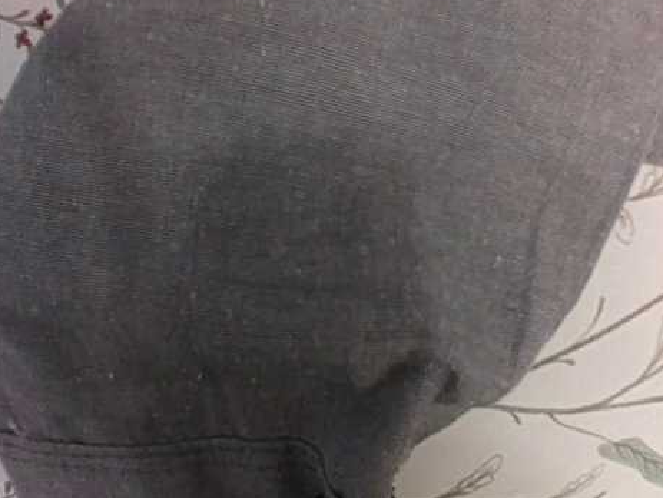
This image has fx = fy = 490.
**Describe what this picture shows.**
A piece of dark grey fabric with a stitched edge lies on a pale surface patterned with branches and leaves.

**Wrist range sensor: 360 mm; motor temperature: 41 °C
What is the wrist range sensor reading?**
The wrist range sensor reads 360 mm.

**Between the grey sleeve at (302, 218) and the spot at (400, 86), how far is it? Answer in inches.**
1.1 inches

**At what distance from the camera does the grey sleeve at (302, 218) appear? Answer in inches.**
3.2 inches

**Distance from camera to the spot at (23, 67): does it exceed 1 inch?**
yes

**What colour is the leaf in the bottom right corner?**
The leaf is green.

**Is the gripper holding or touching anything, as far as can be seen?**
No gripper is visible, so I can't tell.

